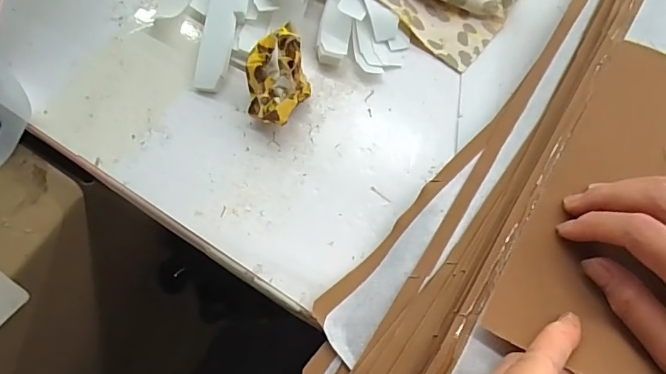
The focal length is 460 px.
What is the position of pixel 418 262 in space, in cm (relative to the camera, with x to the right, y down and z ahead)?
(4.8, 4.2, 26.0)

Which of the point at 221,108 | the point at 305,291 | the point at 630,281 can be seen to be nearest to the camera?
the point at 630,281

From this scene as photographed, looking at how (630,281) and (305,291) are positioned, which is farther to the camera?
(305,291)

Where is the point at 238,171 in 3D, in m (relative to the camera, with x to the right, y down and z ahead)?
(-0.062, -0.010, 0.301)

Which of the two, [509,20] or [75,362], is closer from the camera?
[509,20]

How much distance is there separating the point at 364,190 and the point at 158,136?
14.2 cm

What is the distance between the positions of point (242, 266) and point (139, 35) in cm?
18.4

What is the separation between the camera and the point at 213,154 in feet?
0.996

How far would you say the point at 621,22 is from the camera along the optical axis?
11.62 inches

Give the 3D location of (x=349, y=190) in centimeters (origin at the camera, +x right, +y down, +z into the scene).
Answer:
(1.1, 0.2, 30.0)

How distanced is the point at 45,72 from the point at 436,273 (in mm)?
285

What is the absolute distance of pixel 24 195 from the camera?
0.309 m

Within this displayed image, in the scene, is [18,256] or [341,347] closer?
[341,347]

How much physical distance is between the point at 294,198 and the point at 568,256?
16.1 cm

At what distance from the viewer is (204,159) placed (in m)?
0.302

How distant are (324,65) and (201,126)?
9.7 centimetres

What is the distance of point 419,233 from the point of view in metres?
0.268

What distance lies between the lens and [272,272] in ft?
0.920

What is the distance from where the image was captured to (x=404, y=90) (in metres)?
0.326

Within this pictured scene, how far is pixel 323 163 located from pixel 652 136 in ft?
0.639

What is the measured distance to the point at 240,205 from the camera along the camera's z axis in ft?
0.962

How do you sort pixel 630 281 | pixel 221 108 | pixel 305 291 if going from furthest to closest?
pixel 221 108 > pixel 305 291 > pixel 630 281

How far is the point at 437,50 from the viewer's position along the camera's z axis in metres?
0.334
